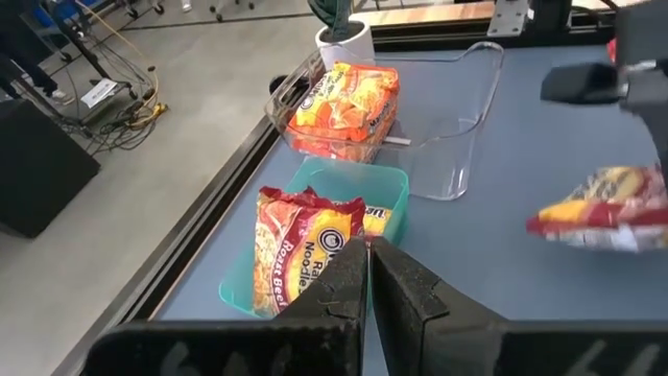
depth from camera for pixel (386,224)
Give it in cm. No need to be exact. 31
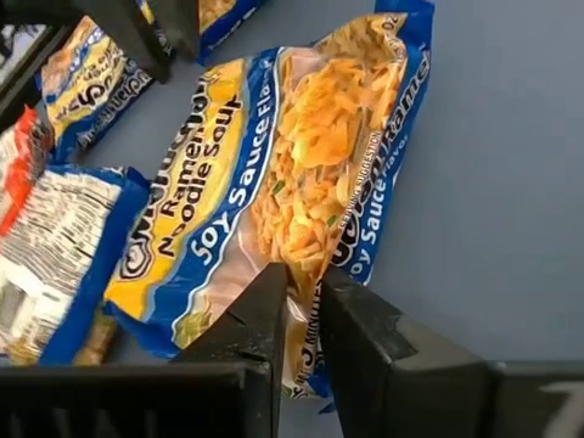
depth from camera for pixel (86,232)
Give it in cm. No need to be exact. 17
